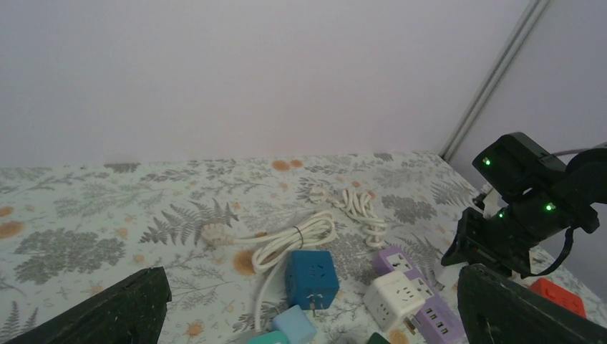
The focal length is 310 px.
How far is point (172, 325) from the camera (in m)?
0.377
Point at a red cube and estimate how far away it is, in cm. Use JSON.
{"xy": [549, 288], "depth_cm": 45.3}
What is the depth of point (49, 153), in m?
0.516
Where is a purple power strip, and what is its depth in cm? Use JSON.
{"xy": [435, 320], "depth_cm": 43.4}
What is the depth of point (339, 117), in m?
0.707
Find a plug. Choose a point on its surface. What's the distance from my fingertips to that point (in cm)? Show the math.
Where the fingertips would meet: at (310, 283), depth ≈ 9.5 cm
Plug: at (311, 276), depth ≈ 41.1 cm
Forward = object depth - fingertip depth = 41.1 - 9.5 = 31.6 cm
Right of the fingertips ≈ 0.6 cm
Down from the fingertips ≈ 10.5 cm
Distance = sqrt(forward^2 + right^2 + down^2) = sqrt(31.6^2 + 0.6^2 + 10.5^2) = 33.3 cm
